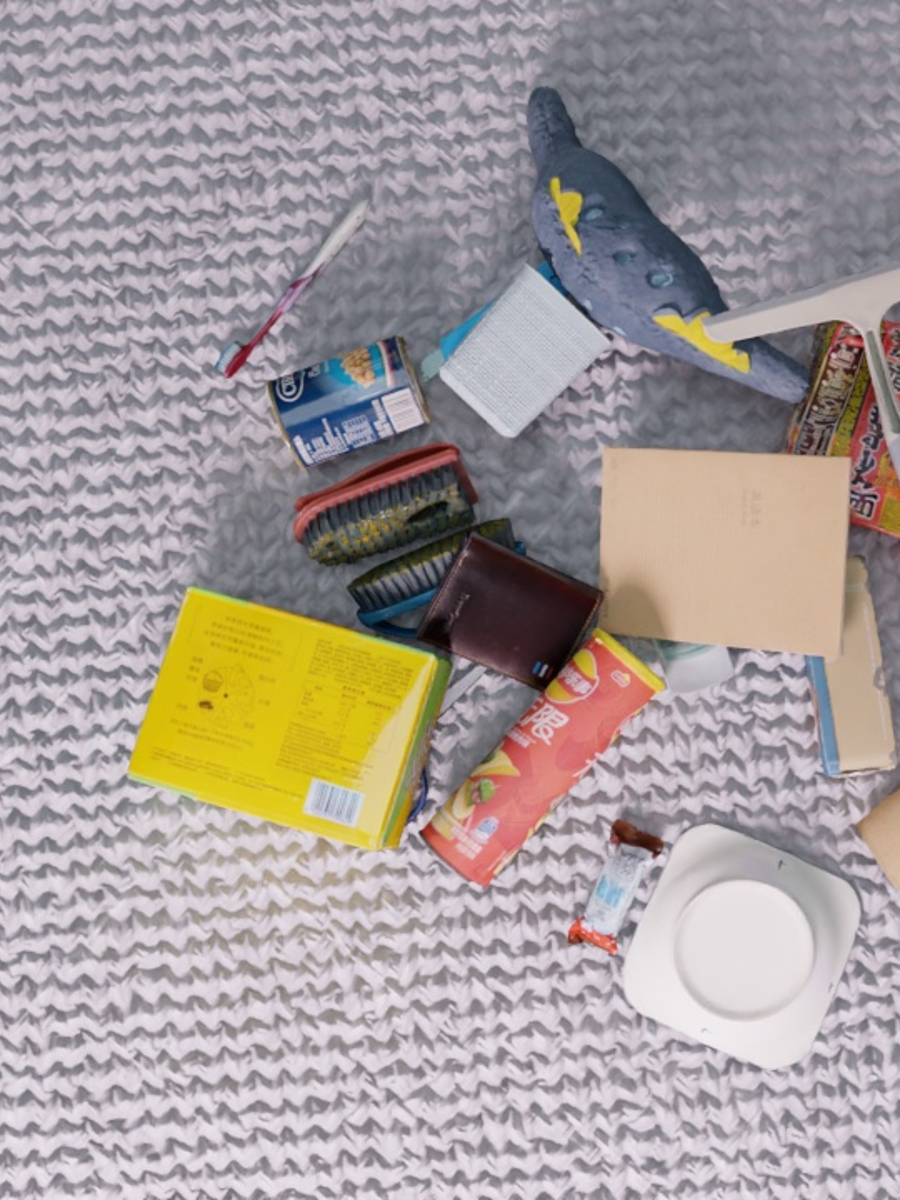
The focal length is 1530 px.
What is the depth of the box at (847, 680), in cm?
119.0
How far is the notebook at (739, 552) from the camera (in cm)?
117.2
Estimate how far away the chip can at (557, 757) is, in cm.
119.1
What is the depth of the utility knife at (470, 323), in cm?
125.0
